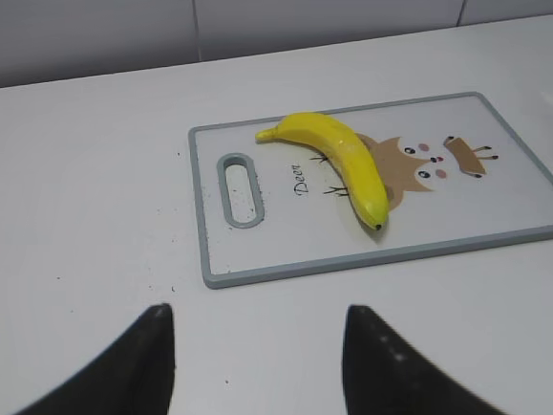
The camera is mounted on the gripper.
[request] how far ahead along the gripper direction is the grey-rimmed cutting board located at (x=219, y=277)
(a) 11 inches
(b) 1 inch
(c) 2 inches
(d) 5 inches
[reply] a
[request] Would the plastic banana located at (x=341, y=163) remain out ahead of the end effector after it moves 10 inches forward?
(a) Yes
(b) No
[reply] a
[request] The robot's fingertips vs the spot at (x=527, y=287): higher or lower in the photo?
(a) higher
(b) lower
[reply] b
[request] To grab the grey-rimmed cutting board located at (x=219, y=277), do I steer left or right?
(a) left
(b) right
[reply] a
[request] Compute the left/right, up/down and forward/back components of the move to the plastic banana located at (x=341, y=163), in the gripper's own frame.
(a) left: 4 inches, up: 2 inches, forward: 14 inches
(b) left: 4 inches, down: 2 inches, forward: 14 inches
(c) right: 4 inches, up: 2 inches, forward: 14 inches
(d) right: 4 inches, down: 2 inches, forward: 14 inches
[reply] d
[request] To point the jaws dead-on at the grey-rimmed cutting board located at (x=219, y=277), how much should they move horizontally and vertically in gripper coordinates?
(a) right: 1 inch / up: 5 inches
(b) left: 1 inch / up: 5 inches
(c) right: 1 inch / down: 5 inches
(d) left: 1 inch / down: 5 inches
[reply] d
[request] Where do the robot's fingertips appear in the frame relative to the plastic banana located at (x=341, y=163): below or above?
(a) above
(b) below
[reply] b
